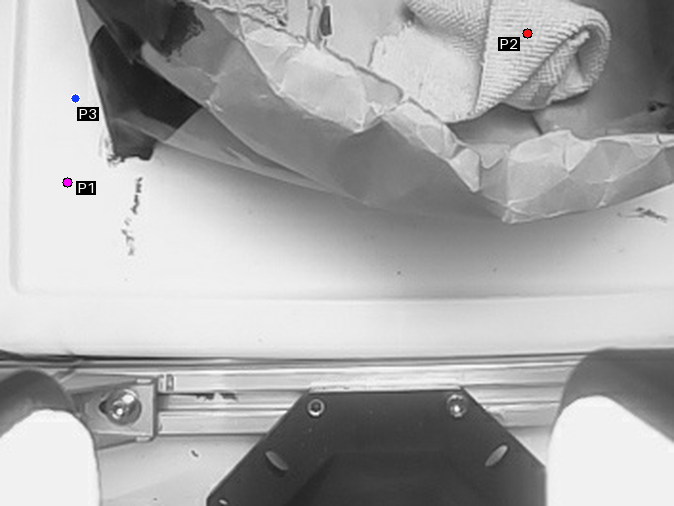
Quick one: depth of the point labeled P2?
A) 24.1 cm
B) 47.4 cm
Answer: A) 24.1 cm
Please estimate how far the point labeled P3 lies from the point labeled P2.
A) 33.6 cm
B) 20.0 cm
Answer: B) 20.0 cm
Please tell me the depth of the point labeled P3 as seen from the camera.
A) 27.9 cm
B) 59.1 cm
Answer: A) 27.9 cm
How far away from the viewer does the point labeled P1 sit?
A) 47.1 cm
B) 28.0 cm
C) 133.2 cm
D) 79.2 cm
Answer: B) 28.0 cm
